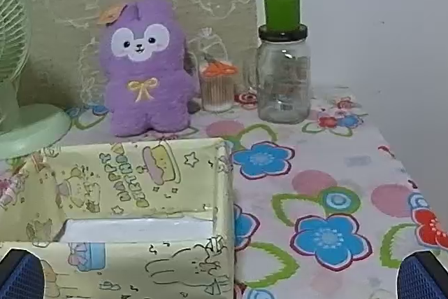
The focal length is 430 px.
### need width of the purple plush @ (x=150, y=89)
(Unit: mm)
121 millimeters

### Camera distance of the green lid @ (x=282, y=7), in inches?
22.5 inches

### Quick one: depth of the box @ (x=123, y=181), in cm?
42.2 centimeters

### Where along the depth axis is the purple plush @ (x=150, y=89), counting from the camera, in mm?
619 millimeters

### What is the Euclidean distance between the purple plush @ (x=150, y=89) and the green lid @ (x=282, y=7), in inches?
8.7 inches

